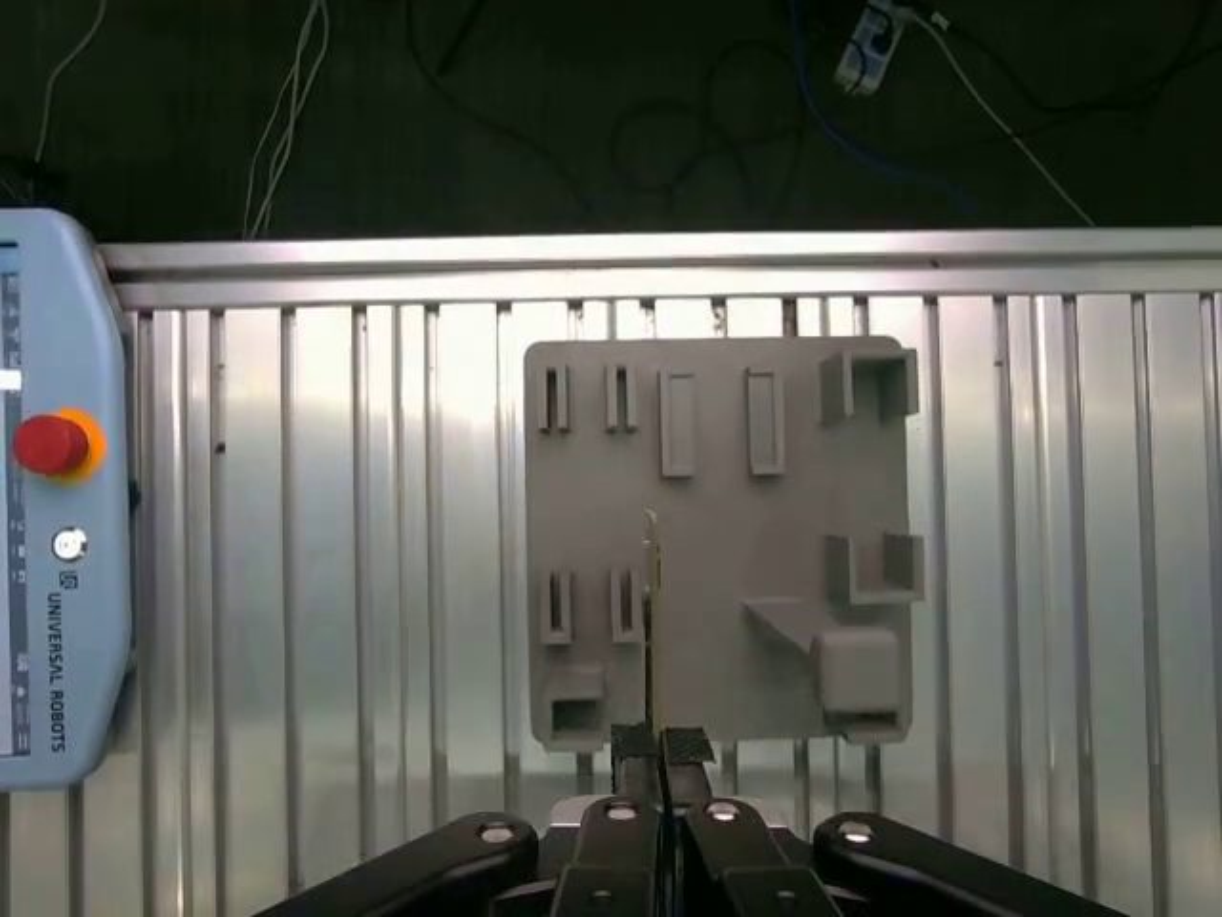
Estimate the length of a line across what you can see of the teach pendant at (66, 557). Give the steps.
Real size ≈ 29.2 cm
Edge pixels: (66, 216), (66, 788)
Apparent size = 788 - 216 = 572 px
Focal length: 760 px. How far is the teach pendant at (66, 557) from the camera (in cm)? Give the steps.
Depth = focal length * real size / apparent size = 760 * 29.2 / 572 = 38.8 cm
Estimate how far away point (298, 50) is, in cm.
127.2
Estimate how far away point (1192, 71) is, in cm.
128.1
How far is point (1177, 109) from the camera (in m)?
1.279
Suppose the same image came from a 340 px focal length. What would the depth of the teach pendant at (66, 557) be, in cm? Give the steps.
Depth = focal length * real size / apparent size = 340 * 29.2 / 572 = 17.4 cm
